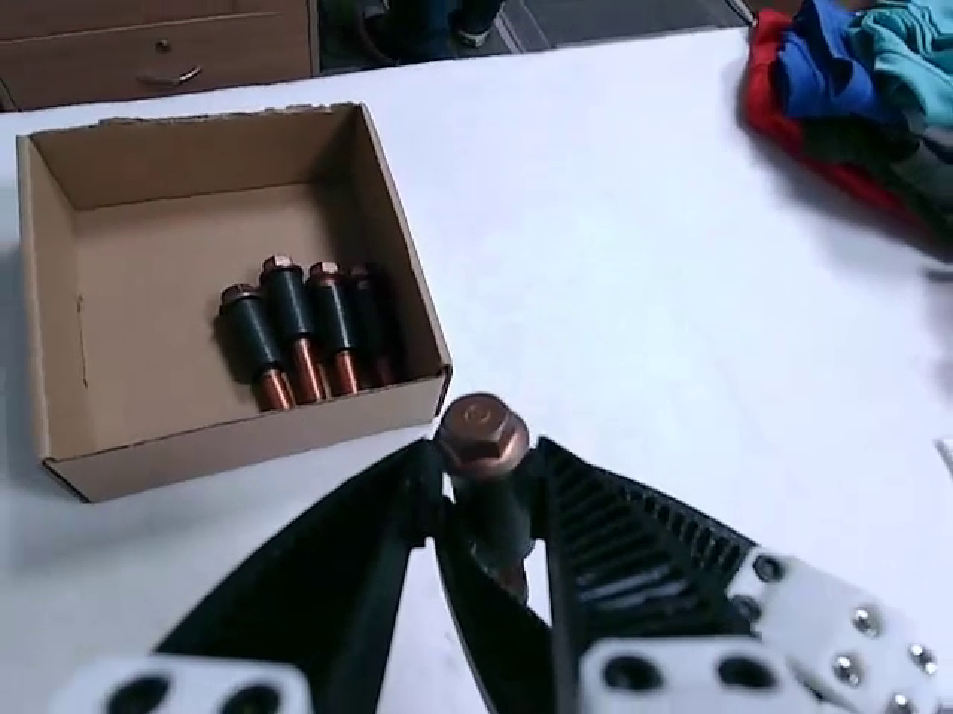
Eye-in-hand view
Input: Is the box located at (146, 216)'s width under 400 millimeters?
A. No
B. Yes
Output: B
